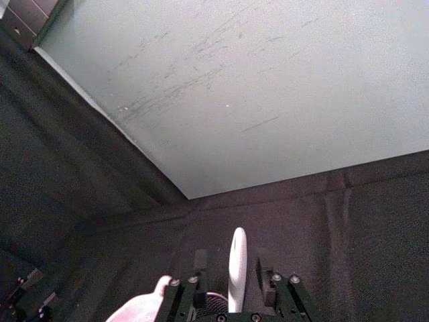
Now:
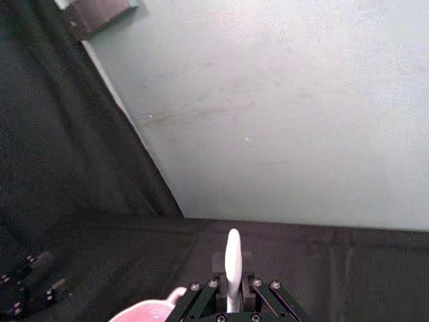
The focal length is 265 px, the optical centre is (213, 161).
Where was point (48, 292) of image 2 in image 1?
[40, 310]
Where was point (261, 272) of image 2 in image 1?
[254, 241]
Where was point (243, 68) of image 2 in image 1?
[200, 28]
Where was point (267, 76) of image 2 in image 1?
[227, 30]
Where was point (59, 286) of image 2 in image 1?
[50, 301]
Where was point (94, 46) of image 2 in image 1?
[47, 50]
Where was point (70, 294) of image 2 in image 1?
[76, 306]
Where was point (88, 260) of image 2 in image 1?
[91, 268]
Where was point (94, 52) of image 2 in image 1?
[50, 57]
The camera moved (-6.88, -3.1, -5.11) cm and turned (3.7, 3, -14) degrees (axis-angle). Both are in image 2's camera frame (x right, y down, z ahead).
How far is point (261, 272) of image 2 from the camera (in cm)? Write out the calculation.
Match in image 1: (254, 241)
Lens distortion: small
Corrected for the turn = (254, 241) rotated by (-3.7, -3, 14) degrees = (218, 266)
Parallax in x = 218 - 261 = -43 px
Pixels from centre = 218 - 213 = 5 px
Depth = (focal length * move right - pixels from centre * move ahead) / parallax = (265 * (-6.88) - 5 * (-5.11)) / (-43) = (-1823.2 - (-25.55)) / (-43) = -1797.65 / (-43) = 41.8 cm
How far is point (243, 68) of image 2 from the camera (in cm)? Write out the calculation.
Match in image 1: (200, 28)
Lens distortion: small
Corrected for the turn = (200, 28) rotated by (-3.7, -3, 14) degrees = (216, 48)
Parallax in x = 216 - 243 = -27 px
Pixels from centre = 216 - 213 = 3 px
Depth = (focal length * move right - pixels from centre * move ahead) / parallax = (265 * (-6.88) - 3 * (-5.11)) / (-27) = (-1823.2 - (-15.33)) / (-27) = -1807.87 / (-27) = 67.0 cm
